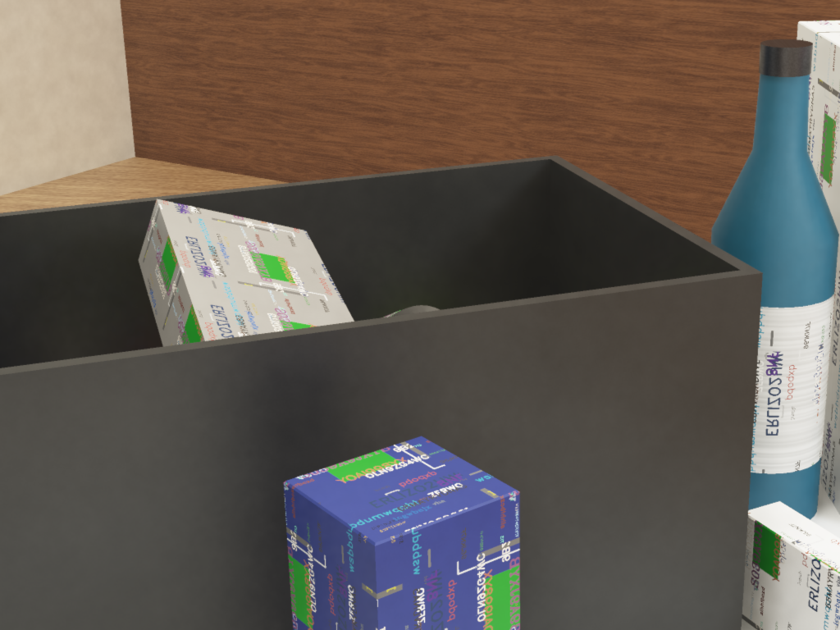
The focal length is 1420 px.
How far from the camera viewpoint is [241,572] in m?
0.660

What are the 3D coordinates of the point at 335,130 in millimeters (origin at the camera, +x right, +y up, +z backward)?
(-267, 585, -4506)

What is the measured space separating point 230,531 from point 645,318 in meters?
0.220

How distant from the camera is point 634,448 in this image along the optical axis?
70.4 cm

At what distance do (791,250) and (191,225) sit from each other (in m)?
0.349

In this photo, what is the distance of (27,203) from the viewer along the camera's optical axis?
4537 mm

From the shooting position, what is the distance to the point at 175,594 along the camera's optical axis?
2.143 feet

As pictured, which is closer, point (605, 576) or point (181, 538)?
point (181, 538)

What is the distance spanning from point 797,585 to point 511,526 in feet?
0.855

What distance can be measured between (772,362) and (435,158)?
3490 mm

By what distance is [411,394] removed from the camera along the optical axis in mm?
657

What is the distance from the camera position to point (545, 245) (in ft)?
3.073

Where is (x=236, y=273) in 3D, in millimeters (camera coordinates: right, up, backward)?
(-97, 22, -753)

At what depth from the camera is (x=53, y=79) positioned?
15.502ft

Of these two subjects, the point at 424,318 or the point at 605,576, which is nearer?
the point at 424,318

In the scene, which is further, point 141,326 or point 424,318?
point 141,326

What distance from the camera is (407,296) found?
0.919m
